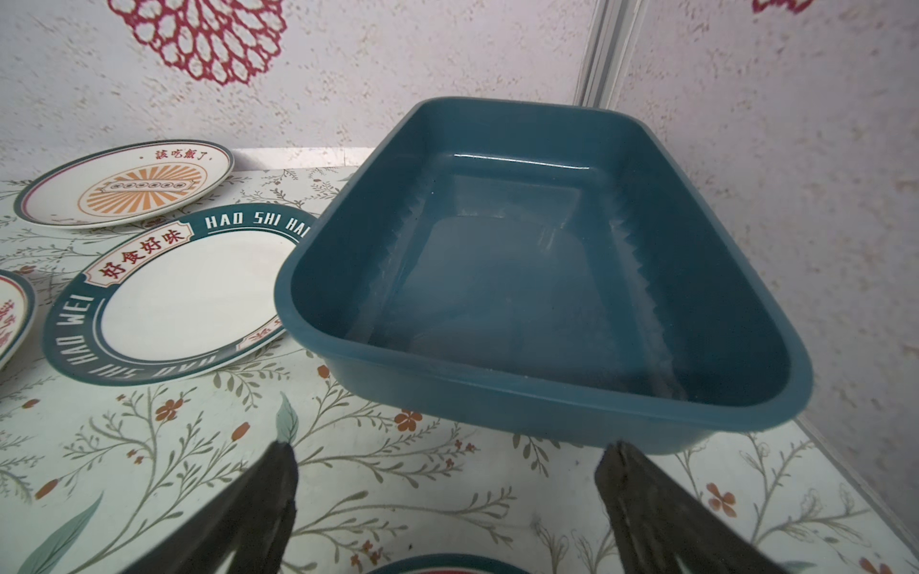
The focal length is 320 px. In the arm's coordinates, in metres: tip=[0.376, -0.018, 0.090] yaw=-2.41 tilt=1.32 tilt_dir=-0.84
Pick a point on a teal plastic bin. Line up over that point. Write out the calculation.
Teal plastic bin: at (518, 281)
Where the gripper would land: (452, 538)
Error right in the image ≈ 0.054 m
Error up in the image ≈ 0.159 m
Image right, in the arm's axes = (cos(yaw), sin(yaw)) = (cos(-2.41), sin(-2.41)) = (-0.744, -0.668)
Image up, in the arm's axes = (-sin(yaw), cos(yaw)) = (0.668, -0.744)
Move = error right · image right + error up · image up = 0.054 · (-0.744, -0.668) + 0.159 · (0.668, -0.744) = (0.066, -0.154) m
Goal = tip + move = (0.376, -0.018) + (0.066, -0.154) = (0.442, -0.172) m
Length of the move = √(0.066² + (-0.154)²) = 0.168 m
Lined up already (within 0.02 m)? 0.168 ≥ 0.02, so no
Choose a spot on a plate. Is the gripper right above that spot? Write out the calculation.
Plate: at (167, 309)
Where the gripper would land: (452, 538)
Error right in the image ≈ -0.211 m
Error up in the image ≈ 0.129 m
Image right, in the arm's axes = (cos(yaw), sin(yaw)) = (cos(-2.41), sin(-2.41)) = (-0.744, -0.668)
Image up, in the arm's axes = (-sin(yaw), cos(yaw)) = (0.668, -0.744)
Move = error right · image right + error up · image up = -0.211 · (-0.744, -0.668) + 0.129 · (0.668, -0.744) = (0.243, 0.045) m
Goal = tip + move = (0.376, -0.018) + (0.243, 0.045) = (0.619, 0.027) m
Length of the move = √(0.243² + 0.045²) = 0.247 m
Lined up (within 0.02 m)? 0.247 ≥ 0.02, so no
